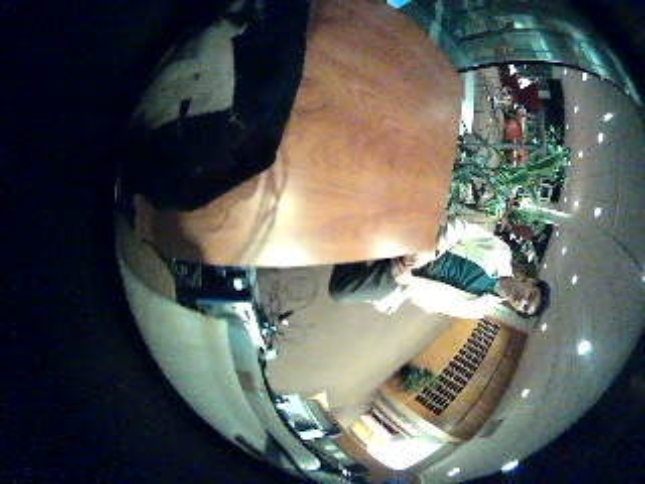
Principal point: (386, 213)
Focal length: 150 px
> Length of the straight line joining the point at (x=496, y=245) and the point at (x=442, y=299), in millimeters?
405 mm
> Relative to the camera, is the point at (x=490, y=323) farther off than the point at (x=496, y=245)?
Yes
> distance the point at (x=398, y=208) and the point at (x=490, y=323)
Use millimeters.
6181 mm
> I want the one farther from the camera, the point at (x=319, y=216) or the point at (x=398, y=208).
The point at (x=398, y=208)
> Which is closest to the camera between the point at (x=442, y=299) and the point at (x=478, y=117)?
The point at (x=442, y=299)
